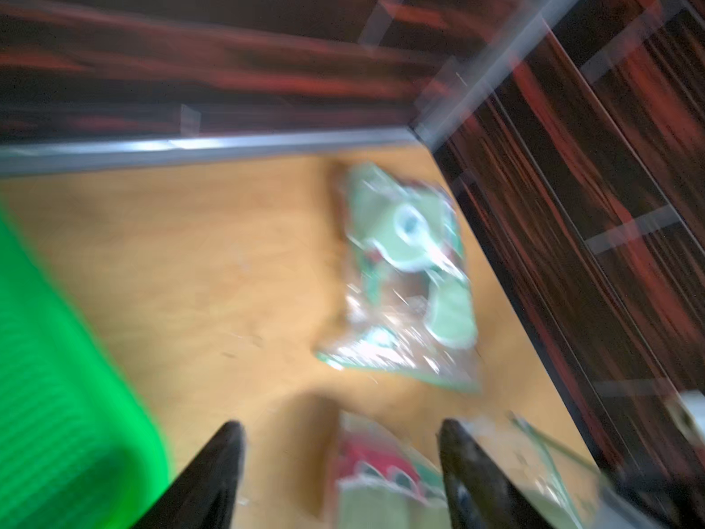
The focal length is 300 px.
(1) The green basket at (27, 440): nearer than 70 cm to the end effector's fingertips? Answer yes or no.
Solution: yes
